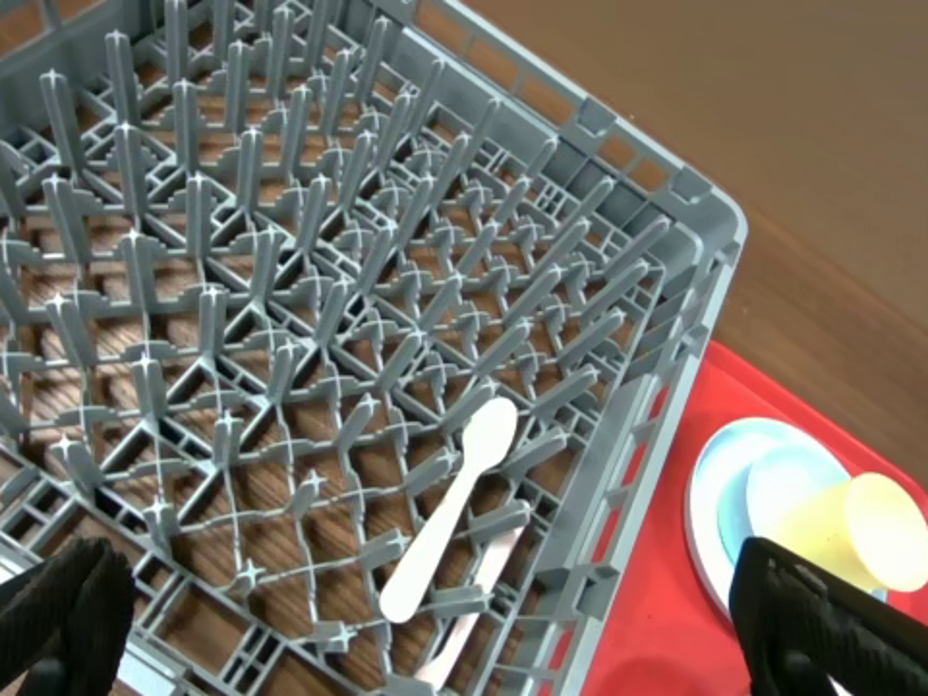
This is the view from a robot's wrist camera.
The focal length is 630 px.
Left or right: where is the white spoon at (490, 434) relative to the jaws?
1: right
2: left
Answer: 1
Lateral offset, tool tip to the grey rack at (188, 254)?
1: right by 16.5 cm
2: left by 16.5 cm
Answer: 2
How far must I push the gripper forward so the fingertips line up with the white spoon at (490, 434)?
1: 51.0 cm
2: 27.2 cm
Answer: 2
